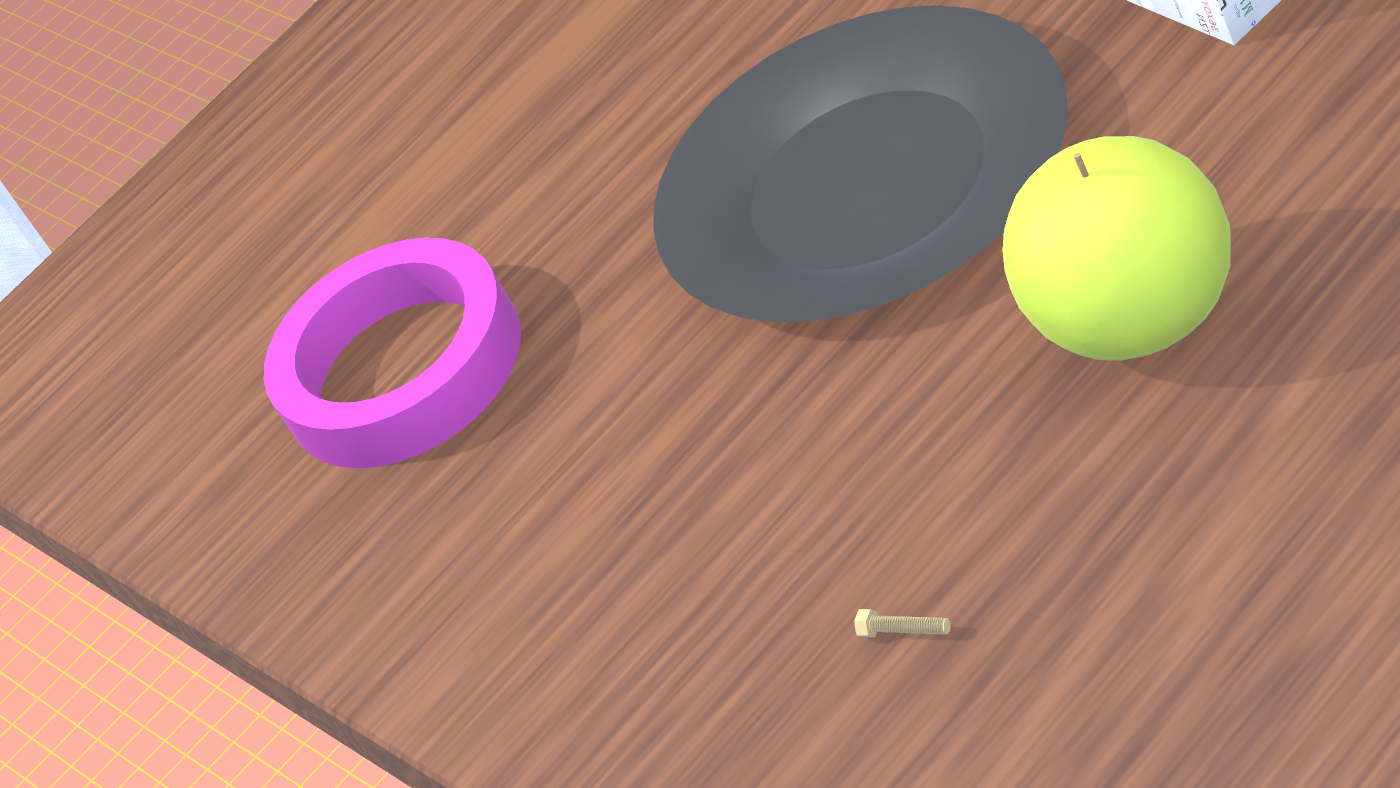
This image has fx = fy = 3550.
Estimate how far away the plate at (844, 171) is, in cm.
140.7
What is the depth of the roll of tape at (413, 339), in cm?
142.0
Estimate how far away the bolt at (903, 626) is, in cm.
127.1
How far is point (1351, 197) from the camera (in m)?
1.309
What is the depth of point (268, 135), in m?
1.598
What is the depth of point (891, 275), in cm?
135.9
